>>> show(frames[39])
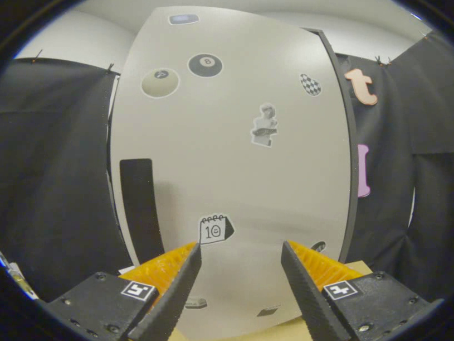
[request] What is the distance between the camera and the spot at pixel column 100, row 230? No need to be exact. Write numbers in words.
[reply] Seven hundred seventy-nine millimetres.
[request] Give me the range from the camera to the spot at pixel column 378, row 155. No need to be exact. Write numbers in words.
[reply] Six hundred twenty-six millimetres.
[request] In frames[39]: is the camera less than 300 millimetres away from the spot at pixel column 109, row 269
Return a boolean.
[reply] False
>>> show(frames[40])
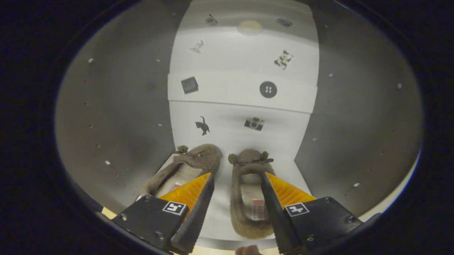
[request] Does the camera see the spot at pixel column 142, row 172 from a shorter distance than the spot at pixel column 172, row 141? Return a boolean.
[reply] True
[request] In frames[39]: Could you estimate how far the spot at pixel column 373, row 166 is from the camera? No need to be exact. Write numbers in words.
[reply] Six hundred forty-two millimetres.
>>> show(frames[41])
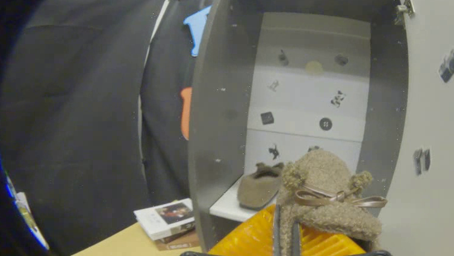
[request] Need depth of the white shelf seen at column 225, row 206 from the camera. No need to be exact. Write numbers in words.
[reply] Three hundred eighty-two millimetres.
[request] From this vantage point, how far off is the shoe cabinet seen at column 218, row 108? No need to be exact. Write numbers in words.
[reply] Three hundred eighty-six millimetres.
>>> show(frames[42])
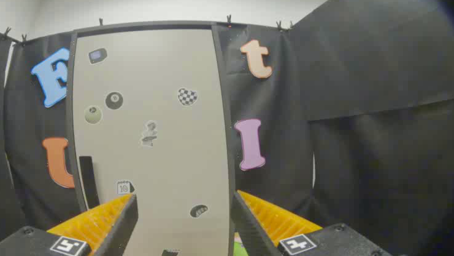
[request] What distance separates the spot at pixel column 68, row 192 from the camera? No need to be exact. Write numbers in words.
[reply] Seven hundred two millimetres.
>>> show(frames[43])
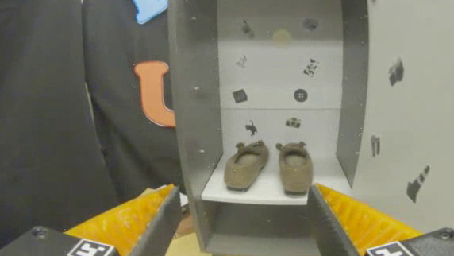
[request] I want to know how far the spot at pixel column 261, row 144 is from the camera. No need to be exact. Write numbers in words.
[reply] Six hundred eighty-four millimetres.
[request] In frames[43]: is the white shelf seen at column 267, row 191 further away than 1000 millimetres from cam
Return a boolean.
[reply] False
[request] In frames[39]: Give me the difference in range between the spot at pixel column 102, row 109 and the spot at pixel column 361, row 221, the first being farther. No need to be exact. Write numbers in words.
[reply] One hundred seventy-six millimetres.
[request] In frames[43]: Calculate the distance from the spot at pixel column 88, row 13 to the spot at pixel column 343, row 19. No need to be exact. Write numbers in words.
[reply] One thousand forty-five millimetres.
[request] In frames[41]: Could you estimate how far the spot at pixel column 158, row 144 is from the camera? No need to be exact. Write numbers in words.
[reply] Nine hundred thirty-one millimetres.
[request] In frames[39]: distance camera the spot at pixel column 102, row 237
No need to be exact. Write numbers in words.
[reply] Seven hundred sixty-nine millimetres.
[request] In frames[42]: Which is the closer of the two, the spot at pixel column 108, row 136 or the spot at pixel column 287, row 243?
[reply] The spot at pixel column 287, row 243.
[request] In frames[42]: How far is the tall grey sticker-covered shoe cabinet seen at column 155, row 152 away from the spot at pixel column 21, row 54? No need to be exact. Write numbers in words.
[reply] One thousand two hundred forty-one millimetres.
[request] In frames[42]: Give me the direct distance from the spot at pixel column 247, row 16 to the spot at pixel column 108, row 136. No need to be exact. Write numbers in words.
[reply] One thousand five hundred nineteen millimetres.
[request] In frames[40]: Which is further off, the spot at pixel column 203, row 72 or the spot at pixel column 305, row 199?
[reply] The spot at pixel column 203, row 72.
